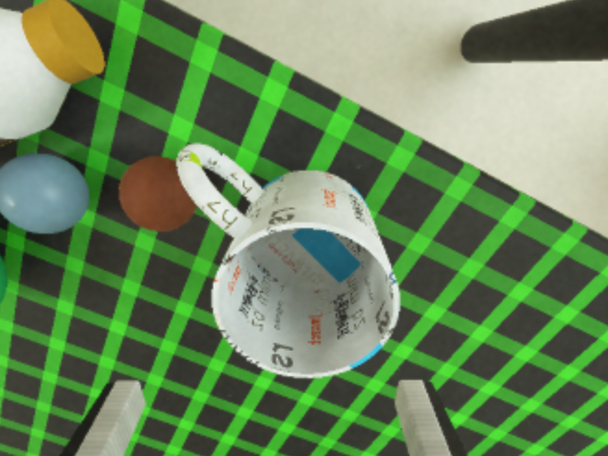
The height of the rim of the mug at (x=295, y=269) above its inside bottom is 7.2 centimeters.
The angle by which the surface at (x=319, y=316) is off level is 90 deg.
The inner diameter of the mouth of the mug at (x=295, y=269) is 7.4 centimeters.
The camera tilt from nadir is 23 deg.
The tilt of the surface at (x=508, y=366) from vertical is 90 deg.
